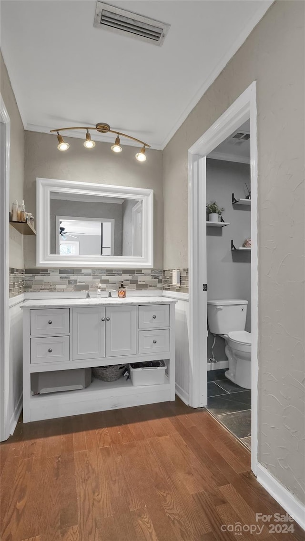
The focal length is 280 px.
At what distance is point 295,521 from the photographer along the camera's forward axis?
1.19m

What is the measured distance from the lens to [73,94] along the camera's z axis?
213cm

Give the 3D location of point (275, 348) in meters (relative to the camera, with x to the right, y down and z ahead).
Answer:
(0.58, 0.37, 1.33)

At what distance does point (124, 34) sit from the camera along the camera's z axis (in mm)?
1606

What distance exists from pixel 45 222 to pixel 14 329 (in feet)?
3.35

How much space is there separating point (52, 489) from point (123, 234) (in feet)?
6.69

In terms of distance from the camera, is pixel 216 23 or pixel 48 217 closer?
pixel 216 23

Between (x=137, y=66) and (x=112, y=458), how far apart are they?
246 cm

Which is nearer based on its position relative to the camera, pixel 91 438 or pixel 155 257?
pixel 91 438

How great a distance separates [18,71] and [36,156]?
761 millimetres

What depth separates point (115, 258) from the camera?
2789 millimetres

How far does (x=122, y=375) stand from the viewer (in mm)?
2469

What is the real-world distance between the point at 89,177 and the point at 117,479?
2.39 m

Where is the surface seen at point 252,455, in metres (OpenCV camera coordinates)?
(0.53, 0.97, 1.48)

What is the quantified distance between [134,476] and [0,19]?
2.52m

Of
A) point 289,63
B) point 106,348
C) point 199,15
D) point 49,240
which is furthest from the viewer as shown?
point 49,240

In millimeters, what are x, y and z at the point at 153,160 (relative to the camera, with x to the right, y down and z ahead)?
(7, -1155, 2949)

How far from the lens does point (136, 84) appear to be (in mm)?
2047

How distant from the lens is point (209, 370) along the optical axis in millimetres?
3061

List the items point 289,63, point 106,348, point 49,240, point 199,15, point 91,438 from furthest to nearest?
point 49,240
point 106,348
point 91,438
point 199,15
point 289,63

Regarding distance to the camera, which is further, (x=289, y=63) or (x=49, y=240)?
(x=49, y=240)

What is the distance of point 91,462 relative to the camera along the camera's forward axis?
5.23 ft

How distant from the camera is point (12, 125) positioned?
2043 mm
